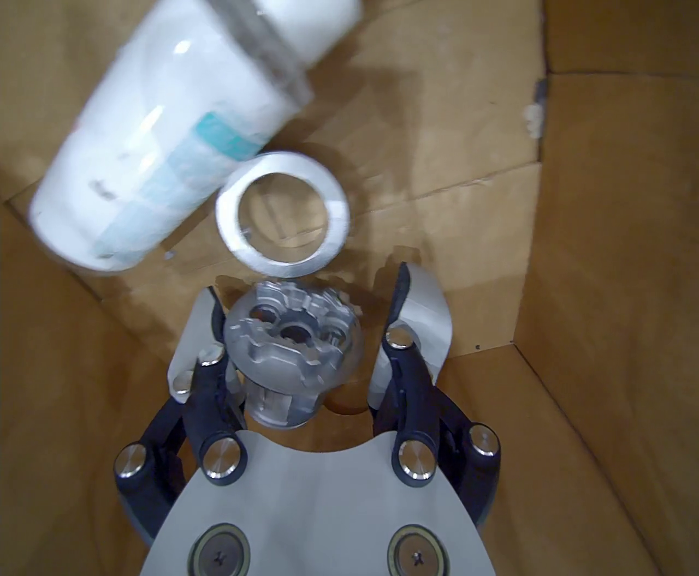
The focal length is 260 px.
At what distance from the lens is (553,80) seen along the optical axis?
0.276 ft

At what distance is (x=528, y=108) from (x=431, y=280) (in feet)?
0.239

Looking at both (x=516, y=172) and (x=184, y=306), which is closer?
(x=516, y=172)

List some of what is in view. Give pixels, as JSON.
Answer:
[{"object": "box", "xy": [600, 218]}]

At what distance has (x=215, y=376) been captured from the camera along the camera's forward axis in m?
0.080

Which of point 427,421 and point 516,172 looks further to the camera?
point 516,172

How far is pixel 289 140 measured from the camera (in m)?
0.093

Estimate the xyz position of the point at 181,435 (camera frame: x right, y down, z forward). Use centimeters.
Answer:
(-4.6, 4.6, 7.6)

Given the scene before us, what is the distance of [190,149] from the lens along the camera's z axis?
69mm

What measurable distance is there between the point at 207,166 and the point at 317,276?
6.9cm

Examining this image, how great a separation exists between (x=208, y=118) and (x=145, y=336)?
137 mm

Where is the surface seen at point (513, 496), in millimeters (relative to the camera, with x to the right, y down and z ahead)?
(81, 98, 108)

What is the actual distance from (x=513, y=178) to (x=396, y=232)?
0.171ft

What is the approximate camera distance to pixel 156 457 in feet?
0.222

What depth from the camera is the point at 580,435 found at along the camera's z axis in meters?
0.116

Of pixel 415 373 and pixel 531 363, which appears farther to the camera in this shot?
pixel 531 363

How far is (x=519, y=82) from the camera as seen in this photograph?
8.2 centimetres

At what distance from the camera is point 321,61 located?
7.9 centimetres
